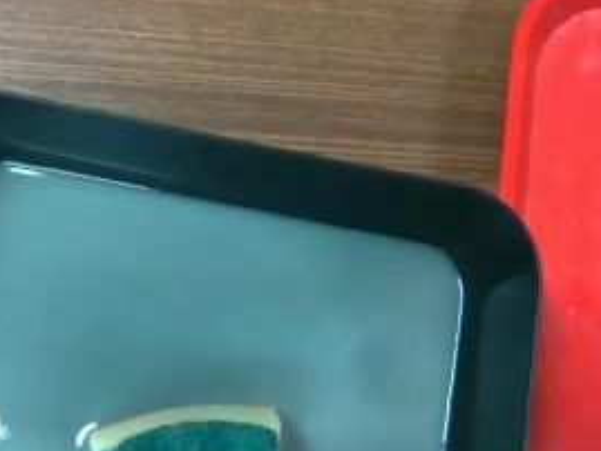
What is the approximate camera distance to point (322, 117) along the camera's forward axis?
259 mm

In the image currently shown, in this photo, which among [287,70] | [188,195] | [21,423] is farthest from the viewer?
[287,70]

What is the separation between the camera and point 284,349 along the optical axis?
0.763 feet

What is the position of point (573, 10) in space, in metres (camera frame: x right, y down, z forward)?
(0.102, -0.081, 0.275)

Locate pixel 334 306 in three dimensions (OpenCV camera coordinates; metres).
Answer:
(0.011, 0.027, 0.238)

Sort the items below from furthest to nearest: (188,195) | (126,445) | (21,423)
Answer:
(188,195) → (21,423) → (126,445)

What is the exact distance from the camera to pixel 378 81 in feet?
0.870

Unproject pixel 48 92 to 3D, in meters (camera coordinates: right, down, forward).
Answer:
(-0.087, -0.046, 0.249)

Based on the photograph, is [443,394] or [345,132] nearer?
[443,394]

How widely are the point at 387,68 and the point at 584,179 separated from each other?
3.21 inches

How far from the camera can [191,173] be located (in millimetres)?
230

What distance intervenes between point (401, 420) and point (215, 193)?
0.094 meters

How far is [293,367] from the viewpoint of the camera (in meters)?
0.232

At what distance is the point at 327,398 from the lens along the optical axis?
0.230m

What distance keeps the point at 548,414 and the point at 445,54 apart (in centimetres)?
13.2

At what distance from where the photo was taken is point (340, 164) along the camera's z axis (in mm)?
210

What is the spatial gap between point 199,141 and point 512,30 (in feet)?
0.452

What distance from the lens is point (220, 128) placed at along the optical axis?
253 mm

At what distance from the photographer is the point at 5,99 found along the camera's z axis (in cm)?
20.3

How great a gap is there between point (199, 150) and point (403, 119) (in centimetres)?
8.4

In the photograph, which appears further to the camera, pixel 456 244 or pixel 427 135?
pixel 427 135

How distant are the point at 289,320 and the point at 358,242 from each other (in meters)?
0.035

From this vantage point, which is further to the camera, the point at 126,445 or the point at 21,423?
the point at 21,423
